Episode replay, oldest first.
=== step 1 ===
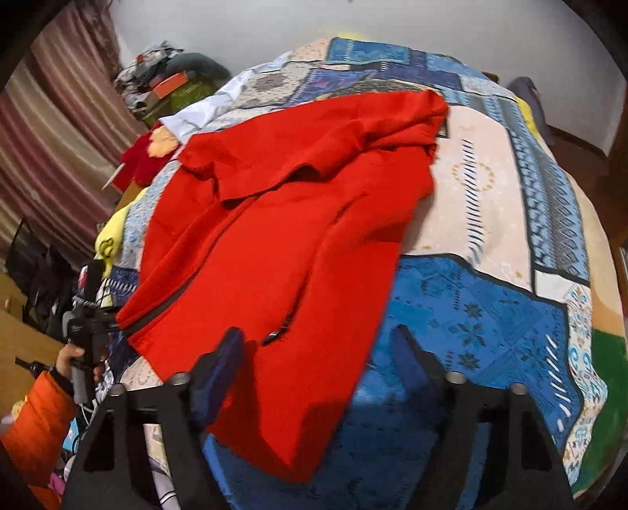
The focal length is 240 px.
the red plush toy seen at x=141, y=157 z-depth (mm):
532
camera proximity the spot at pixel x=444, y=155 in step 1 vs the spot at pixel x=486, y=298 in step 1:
spot at pixel x=486, y=298 in step 1
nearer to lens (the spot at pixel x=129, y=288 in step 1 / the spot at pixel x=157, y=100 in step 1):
spot at pixel x=129, y=288 in step 1
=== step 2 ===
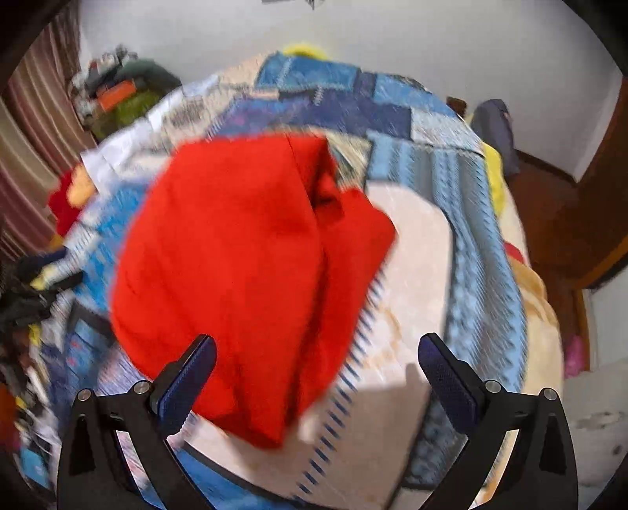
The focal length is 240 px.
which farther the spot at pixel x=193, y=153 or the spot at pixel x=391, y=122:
spot at pixel x=391, y=122
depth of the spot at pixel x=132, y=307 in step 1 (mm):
205
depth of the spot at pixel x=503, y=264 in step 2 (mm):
194
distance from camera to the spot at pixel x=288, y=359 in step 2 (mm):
154
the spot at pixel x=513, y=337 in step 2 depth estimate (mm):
145
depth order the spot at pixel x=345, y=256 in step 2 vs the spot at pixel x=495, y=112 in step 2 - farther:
spot at pixel x=495, y=112 in step 2
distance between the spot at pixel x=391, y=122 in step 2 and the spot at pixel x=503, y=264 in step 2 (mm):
293
